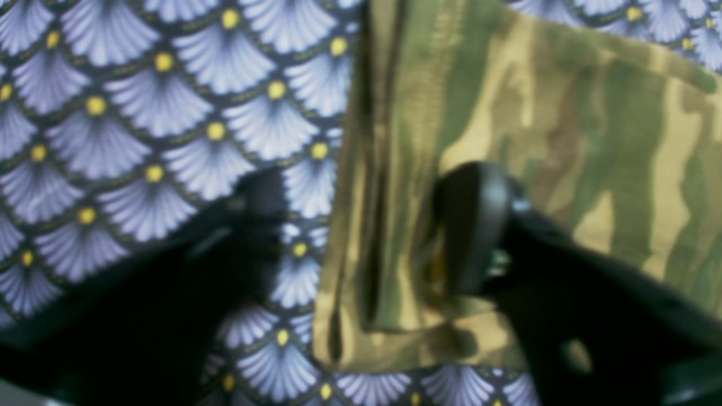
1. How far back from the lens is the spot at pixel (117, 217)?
11 cm
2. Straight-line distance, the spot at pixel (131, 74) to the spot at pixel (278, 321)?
10 cm
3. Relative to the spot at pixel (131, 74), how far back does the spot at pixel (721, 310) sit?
4 cm
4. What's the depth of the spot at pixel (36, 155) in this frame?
10 cm
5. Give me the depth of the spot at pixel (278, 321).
12 cm
